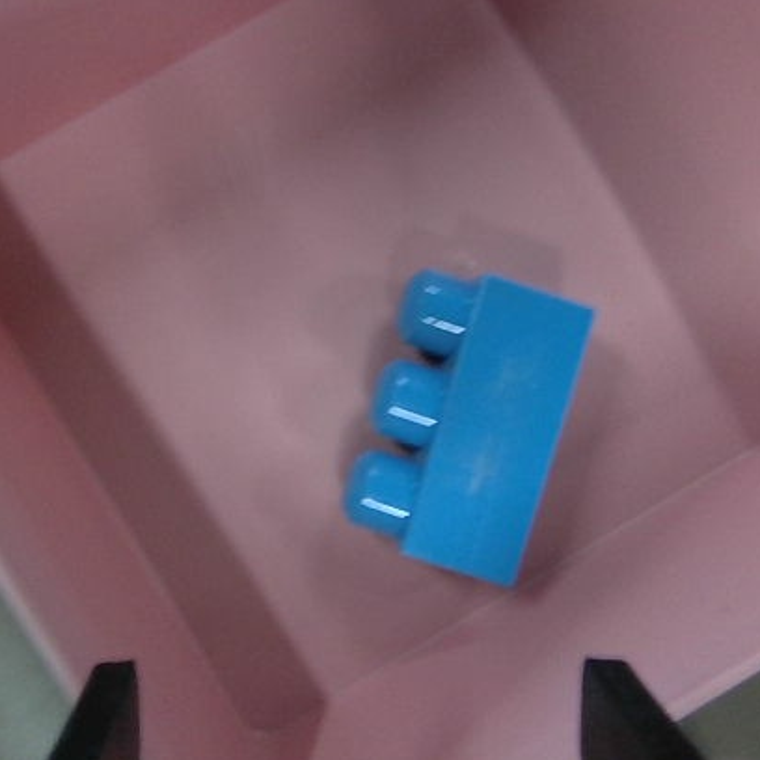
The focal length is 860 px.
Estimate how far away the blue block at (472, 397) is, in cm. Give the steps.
Physical span ≈ 9.2 cm
Opposite edges: (424, 559), (508, 281)
Apparent span = √((508 - 424)² + (559 - 281)²) = 290 px
Distance from the camera = focal length × physical span / apparent span = 860 × 9.2 / 290 = 27.3 cm
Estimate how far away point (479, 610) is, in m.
0.307
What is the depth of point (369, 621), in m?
0.306
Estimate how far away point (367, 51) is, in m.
0.305
